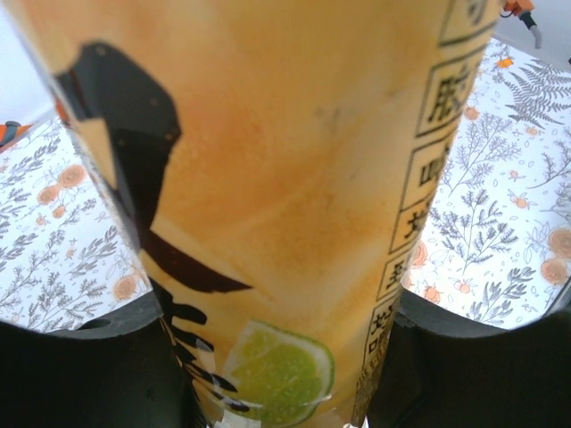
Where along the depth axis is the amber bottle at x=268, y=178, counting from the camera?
~4.8cm
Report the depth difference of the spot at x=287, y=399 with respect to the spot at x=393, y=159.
~2.6cm
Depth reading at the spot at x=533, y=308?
~38.1cm
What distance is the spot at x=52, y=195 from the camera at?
~50.2cm
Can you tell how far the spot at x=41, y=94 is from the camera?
~57.5cm
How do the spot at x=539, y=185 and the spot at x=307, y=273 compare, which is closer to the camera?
The spot at x=307, y=273
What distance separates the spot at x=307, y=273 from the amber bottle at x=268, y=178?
~1.9cm
